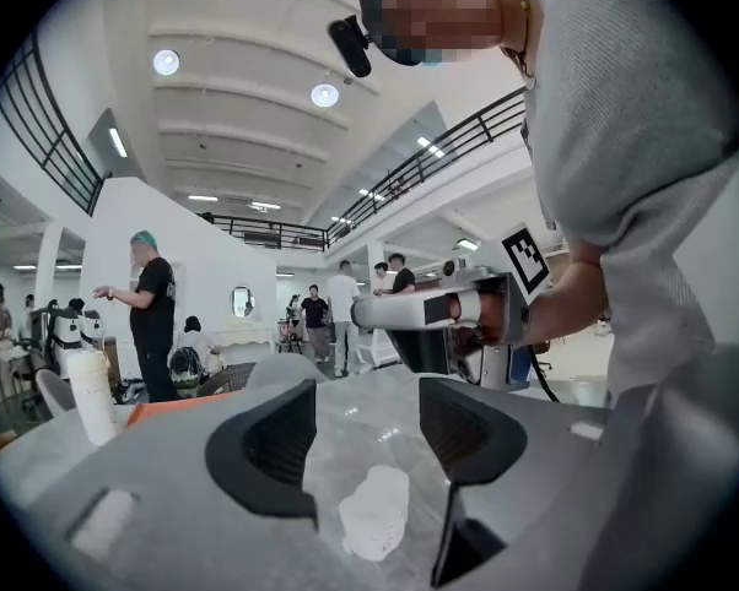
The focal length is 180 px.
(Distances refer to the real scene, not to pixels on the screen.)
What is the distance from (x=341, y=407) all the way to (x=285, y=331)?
320.6cm

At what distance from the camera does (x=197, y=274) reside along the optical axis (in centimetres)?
237.4

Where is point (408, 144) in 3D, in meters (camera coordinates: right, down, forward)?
(1.274, -4.900, 4.902)

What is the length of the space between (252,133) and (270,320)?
527.9 cm

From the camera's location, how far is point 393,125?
318.2 cm

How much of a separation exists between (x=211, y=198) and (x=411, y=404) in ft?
27.722

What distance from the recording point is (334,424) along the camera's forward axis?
1.168ft

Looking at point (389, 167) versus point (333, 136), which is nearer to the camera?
point (333, 136)

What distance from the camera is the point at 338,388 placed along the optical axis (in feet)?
1.831

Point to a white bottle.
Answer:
(92, 394)

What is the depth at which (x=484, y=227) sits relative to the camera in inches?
144.02

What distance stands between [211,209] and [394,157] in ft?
24.480

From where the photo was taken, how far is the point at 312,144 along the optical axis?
4.572m

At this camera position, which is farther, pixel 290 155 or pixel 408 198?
pixel 290 155

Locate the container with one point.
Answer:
[375, 511]

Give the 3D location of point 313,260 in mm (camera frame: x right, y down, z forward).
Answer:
(-1677, -1051, 5367)

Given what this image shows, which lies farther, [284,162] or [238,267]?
[284,162]

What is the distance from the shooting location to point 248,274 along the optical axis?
117.08 inches

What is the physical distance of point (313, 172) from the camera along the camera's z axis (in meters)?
5.729
